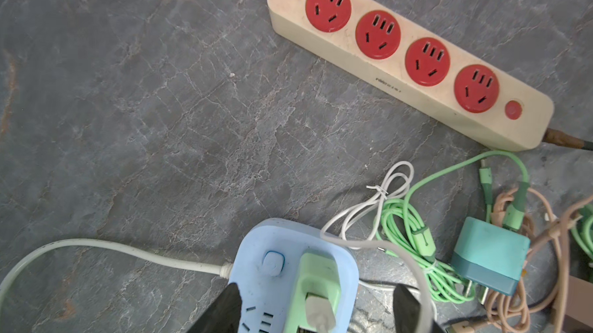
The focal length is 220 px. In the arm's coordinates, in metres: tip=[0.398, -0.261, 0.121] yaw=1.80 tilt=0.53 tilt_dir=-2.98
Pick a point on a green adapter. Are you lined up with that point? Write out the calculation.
Green adapter: pixel (317, 284)
Spot straight below the gripper: (314, 265)
Error right in the picture ~ 0.001 m
Error up in the picture ~ -0.007 m
Picture right, in the arm's axes = (cos(yaw), sin(yaw)) = (cos(1.80), sin(1.80)) = (-0.227, 0.974)
Picture up, in the arm's axes = (-sin(yaw), cos(yaw)) = (-0.974, -0.227)
Move = error right * picture right + error up * picture up = 0.001 * (-0.227, 0.974) + (-0.007) * (-0.974, -0.227) = (0.007, 0.003) m
Goal = tip + move = (0.398, -0.261) + (0.007, 0.003) = (0.405, -0.258) m
Distance to move = sqrt(0.007**2 + 0.003**2) = 0.008 m
Lined up (within 0.02 m)? 0.008 < 0.02, so yes
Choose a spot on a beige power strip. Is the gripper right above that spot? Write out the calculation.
Beige power strip: pixel (407, 60)
Spot straight below the gripper: (314, 265)
Error right in the picture ~ 0.075 m
Error up in the picture ~ 0.137 m
Picture right, in the arm's axes = (cos(yaw), sin(yaw)) = (cos(1.80), sin(1.80)) = (-0.227, 0.974)
Picture up, in the arm's axes = (-sin(yaw), cos(yaw)) = (-0.974, -0.227)
Move = error right * picture right + error up * picture up = 0.075 * (-0.227, 0.974) + 0.137 * (-0.974, -0.227) = (-0.150, 0.042) m
Goal = tip + move = (0.398, -0.261) + (-0.150, 0.042) = (0.248, -0.219) m
Distance to move = sqrt((-0.150)**2 + 0.042**2) = 0.156 m
Lined up (within 0.02 m)? 0.156 >= 0.02, so no
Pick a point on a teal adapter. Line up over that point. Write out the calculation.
Teal adapter: pixel (491, 253)
Spot straight below the gripper: (314, 265)
Error right in the picture ~ 0.135 m
Error up in the picture ~ -0.005 m, ignoring height (the point only appears above the landing spot because of the viewpoint)
Picture right, in the arm's axes = (cos(yaw), sin(yaw)) = (cos(1.80), sin(1.80)) = (-0.227, 0.974)
Picture up, in the arm's axes = (-sin(yaw), cos(yaw)) = (-0.974, -0.227)
Move = error right * picture right + error up * picture up = 0.135 * (-0.227, 0.974) + (-0.005) * (-0.974, -0.227) = (-0.026, 0.133) m
Goal = tip + move = (0.398, -0.261) + (-0.026, 0.133) = (0.372, -0.128) m
Distance to move = sqrt((-0.026)**2 + 0.133**2) = 0.136 m
Lined up to begin with (within 0.02 m)? 0.136 >= 0.02, so no
